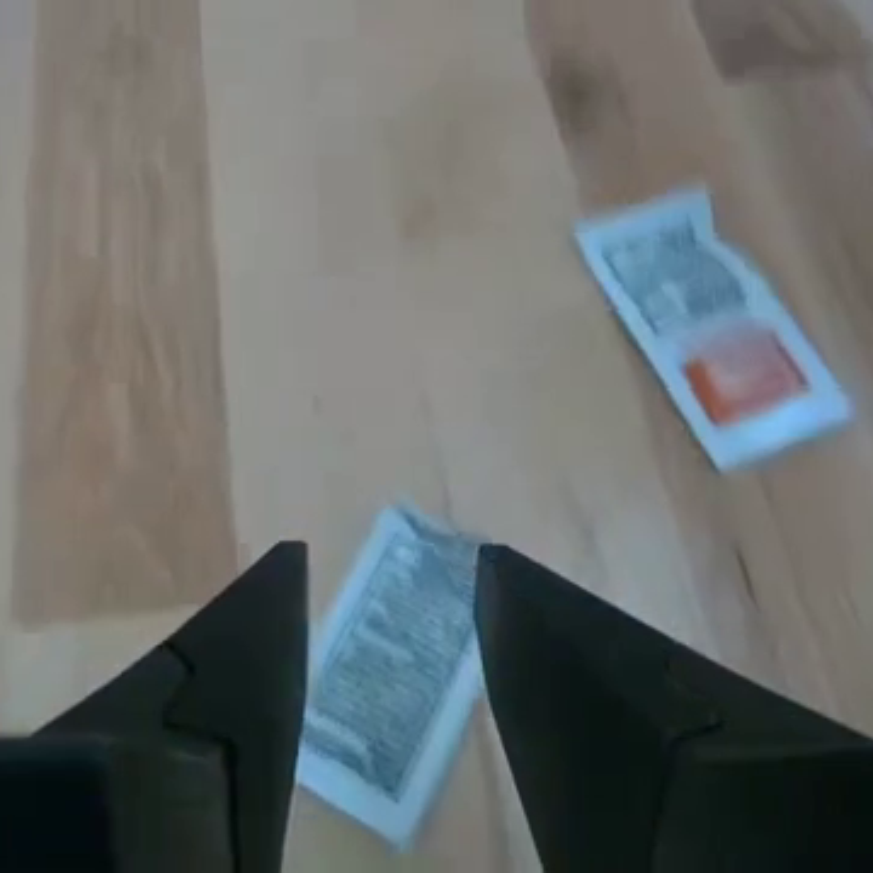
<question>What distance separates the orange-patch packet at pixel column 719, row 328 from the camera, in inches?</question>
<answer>6.7 in.</answer>
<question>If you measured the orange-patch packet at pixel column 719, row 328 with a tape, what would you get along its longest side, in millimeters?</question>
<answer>64 mm.</answer>
